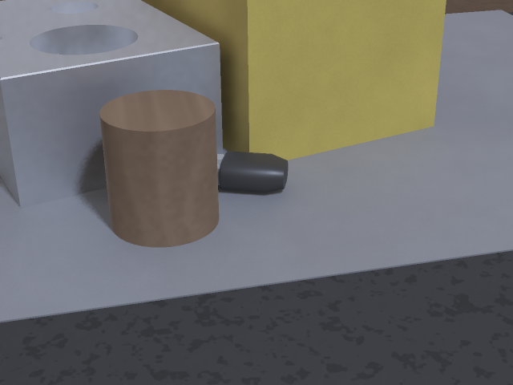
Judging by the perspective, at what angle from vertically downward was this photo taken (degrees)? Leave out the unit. 63
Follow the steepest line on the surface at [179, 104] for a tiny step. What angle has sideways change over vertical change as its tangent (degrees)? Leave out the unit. 90
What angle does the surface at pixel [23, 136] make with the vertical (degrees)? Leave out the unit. 0
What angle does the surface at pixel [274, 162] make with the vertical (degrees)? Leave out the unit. 75
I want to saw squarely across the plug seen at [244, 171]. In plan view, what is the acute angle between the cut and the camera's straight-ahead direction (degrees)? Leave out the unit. 10
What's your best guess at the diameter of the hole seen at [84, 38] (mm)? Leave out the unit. 41
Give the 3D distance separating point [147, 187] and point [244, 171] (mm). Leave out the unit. 49
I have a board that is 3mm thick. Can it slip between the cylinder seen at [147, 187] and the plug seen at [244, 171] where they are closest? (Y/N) Y
